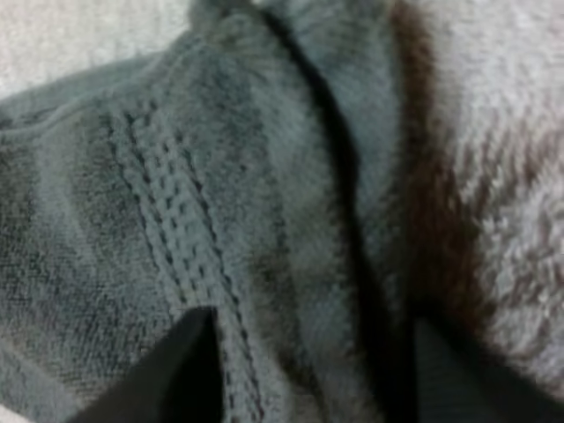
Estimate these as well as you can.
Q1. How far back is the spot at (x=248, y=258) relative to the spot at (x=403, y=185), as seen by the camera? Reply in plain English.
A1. Taking the spot at (x=403, y=185) as the reference, the spot at (x=248, y=258) is farther away by 2.7 cm.

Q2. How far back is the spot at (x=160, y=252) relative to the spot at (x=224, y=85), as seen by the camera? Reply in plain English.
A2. Taking the spot at (x=224, y=85) as the reference, the spot at (x=160, y=252) is farther away by 2.7 cm.

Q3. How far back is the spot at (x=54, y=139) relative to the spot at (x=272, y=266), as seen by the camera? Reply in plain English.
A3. Taking the spot at (x=272, y=266) as the reference, the spot at (x=54, y=139) is farther away by 3.7 cm.

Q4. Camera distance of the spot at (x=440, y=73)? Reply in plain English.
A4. Looking through the camera, the spot at (x=440, y=73) is about 9.1 cm away.

